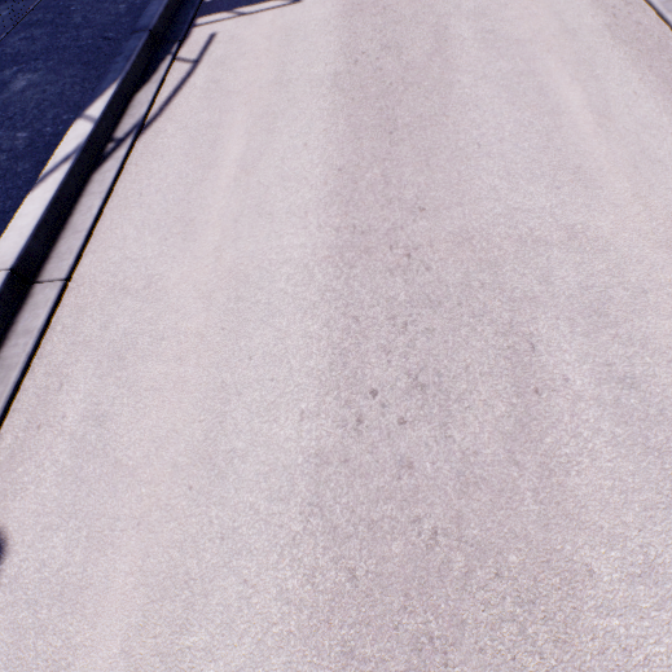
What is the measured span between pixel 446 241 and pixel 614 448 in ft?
6.56

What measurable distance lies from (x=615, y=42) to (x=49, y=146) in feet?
24.7

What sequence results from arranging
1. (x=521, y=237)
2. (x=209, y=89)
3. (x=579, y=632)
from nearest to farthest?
(x=579, y=632)
(x=521, y=237)
(x=209, y=89)

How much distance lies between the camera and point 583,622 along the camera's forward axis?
2.04 meters

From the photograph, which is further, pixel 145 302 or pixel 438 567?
pixel 145 302

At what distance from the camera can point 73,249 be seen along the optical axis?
14.4 ft

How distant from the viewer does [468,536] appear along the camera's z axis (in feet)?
7.69

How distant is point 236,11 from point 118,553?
27.3ft

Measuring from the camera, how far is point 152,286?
3.97 metres

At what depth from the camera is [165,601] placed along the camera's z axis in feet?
8.29

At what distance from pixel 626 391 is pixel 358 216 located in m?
2.59

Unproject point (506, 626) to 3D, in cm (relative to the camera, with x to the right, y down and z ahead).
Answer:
(88, 149, 210)

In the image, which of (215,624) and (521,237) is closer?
(215,624)

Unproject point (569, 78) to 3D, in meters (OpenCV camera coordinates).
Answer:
(2.58, -2.84, 4.38)

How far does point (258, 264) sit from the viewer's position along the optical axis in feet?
12.6

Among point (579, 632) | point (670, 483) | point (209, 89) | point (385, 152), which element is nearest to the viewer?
point (579, 632)

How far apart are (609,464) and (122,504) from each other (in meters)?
3.12

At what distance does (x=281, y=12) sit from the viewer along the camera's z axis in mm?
6810

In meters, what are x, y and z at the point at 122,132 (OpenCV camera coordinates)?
(-2.76, -2.65, 5.51)

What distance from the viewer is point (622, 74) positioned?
424 centimetres

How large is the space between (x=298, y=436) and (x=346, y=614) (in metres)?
1.07

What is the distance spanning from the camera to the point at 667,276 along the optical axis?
115 inches

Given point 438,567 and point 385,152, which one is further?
point 385,152
